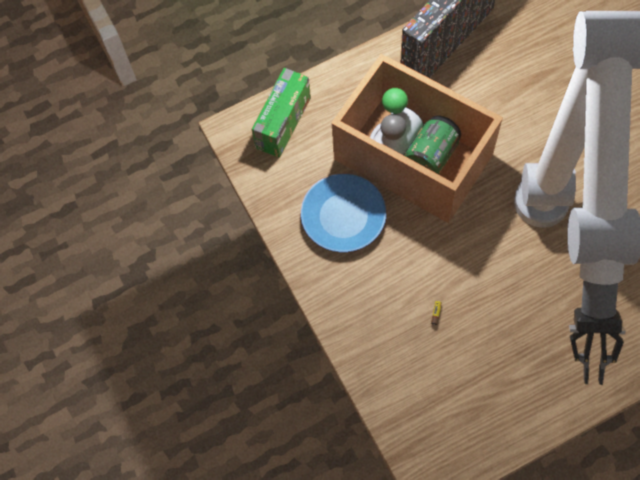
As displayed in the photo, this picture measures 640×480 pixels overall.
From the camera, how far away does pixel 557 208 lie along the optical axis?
2.146 meters

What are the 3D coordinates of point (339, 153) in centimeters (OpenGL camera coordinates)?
(4.3, 19.2, -220.6)

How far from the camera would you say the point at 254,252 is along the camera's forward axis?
3164 mm

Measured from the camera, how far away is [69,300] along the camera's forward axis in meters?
3.129

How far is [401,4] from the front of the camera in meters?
3.497

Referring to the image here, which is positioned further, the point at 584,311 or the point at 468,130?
the point at 468,130

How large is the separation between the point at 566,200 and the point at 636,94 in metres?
0.392

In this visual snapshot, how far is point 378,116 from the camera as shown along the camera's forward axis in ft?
7.501

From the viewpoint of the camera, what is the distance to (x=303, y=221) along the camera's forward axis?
7.122 ft

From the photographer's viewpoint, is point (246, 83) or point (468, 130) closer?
point (468, 130)

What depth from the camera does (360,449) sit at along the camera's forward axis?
2.915 metres

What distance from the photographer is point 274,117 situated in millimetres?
2192

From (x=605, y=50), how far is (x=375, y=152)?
65.6 centimetres

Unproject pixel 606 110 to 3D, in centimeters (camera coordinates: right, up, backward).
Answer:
(44.7, 20.2, -155.0)

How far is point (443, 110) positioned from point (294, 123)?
340 mm

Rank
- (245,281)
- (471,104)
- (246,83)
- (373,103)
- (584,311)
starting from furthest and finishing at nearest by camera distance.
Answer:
(246,83), (245,281), (373,103), (471,104), (584,311)

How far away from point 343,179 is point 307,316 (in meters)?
0.323
